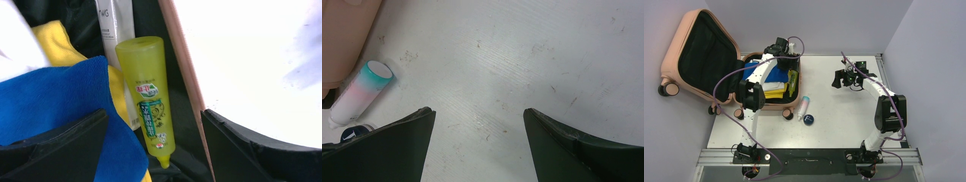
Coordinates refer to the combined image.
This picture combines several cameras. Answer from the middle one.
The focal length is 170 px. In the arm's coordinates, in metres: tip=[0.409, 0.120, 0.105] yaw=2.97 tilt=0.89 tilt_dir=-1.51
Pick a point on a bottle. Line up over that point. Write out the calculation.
Bottle: pixel (358, 95)
Spot straight below the gripper: (497, 102)
Gap right in the image ≈ -0.224 m
Gap up in the image ≈ 0.010 m
Image right, in the arm's axes = (cos(yaw), sin(yaw)) = (cos(2.97), sin(2.97)) = (-0.985, 0.171)
Image up, in the arm's axes = (-sin(yaw), cos(yaw)) = (-0.171, -0.985)
Move = gap right · image right + gap up · image up = -0.224 · (-0.985, 0.171) + 0.010 · (-0.171, -0.985) = (0.219, -0.048) m
New position = tip + move = (0.409, 0.120) + (0.219, -0.048) = (0.628, 0.072) m
Distance to move = √(0.219² + (-0.048)²) = 0.224 m
Lined up already (within 0.02 m)? 0.224 ≥ 0.02, so no
